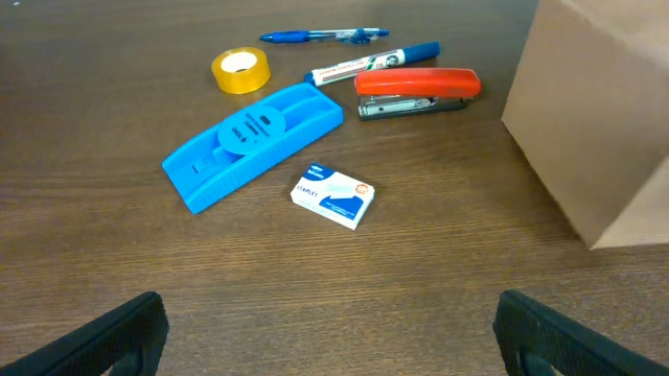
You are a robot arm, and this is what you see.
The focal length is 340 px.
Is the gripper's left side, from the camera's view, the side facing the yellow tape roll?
Yes
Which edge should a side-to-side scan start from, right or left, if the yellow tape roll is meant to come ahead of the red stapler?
Left
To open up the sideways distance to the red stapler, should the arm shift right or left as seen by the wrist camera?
Left
